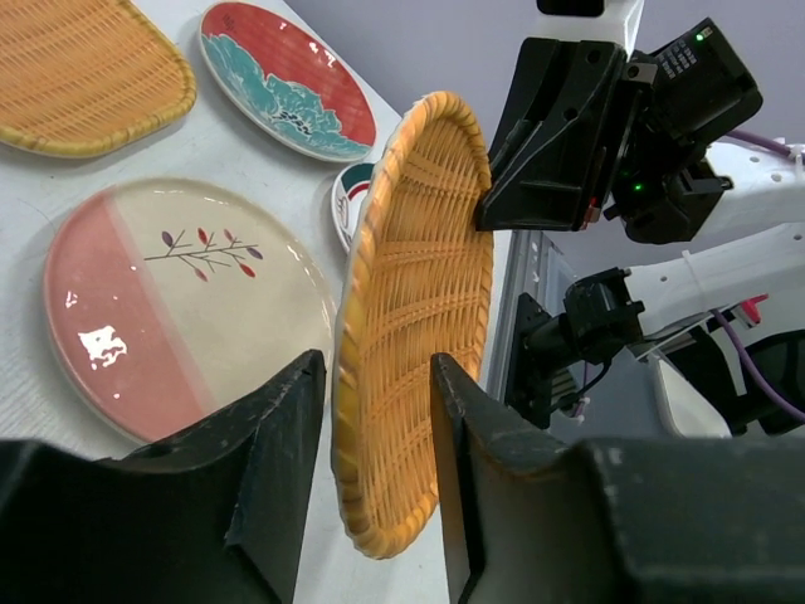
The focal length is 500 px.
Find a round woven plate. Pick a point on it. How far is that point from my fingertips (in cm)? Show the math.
Where the fingertips would meet: at (375, 362), depth ≈ 14.9 cm
Round woven plate: at (415, 302), depth ≈ 20.8 cm
Forward = object depth - fingertip depth = 20.8 - 14.9 = 5.9 cm
Right of the fingertips ≈ 1.5 cm
Down from the fingertips ≈ -1.8 cm
Distance = sqrt(forward^2 + right^2 + down^2) = sqrt(5.9^2 + 1.5^2 + (-1.8)^2) = 6.3 cm
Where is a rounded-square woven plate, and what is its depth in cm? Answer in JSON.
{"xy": [93, 78], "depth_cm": 37.9}
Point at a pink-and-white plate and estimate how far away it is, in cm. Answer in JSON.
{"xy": [183, 296], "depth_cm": 33.4}
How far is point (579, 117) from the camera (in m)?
0.254
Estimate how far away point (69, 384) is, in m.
0.280
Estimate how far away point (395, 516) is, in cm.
18.6
